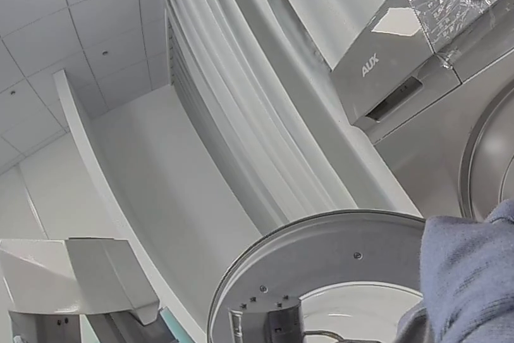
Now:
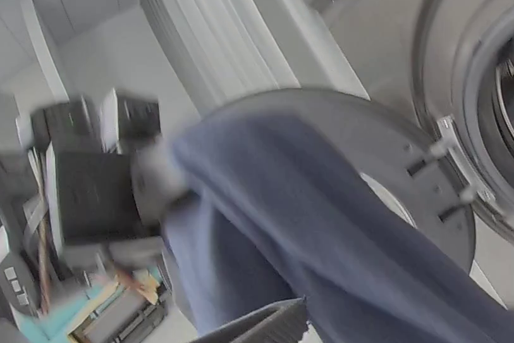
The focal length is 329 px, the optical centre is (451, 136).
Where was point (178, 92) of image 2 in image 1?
[213, 173]
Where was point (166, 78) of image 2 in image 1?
[200, 159]
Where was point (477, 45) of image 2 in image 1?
out of view
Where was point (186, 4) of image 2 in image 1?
[219, 90]
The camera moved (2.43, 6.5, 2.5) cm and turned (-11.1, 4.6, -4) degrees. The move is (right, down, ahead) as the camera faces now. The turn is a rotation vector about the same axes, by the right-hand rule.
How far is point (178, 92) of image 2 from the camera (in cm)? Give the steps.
In image 1: (213, 173)
Lens distortion: too large to triangulate
Estimated depth ≈ 323.9 cm
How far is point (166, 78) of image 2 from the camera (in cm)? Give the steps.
In image 1: (200, 159)
Lens distortion: too large to triangulate
Estimated depth ≈ 314.4 cm
